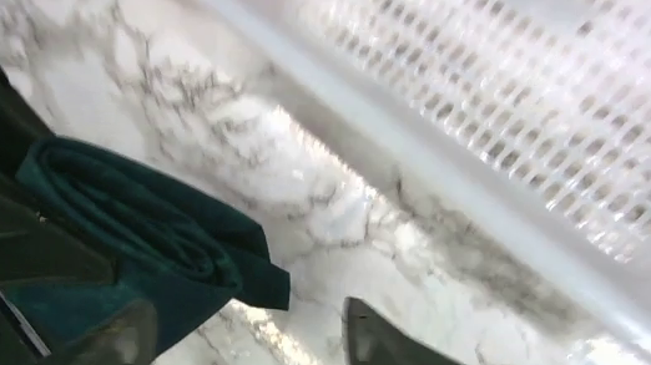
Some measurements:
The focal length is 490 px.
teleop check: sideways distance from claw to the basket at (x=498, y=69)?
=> right: 145 mm
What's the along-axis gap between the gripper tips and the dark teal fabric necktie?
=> 51 mm
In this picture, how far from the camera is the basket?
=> 290 mm
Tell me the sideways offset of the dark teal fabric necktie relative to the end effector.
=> left: 25 mm
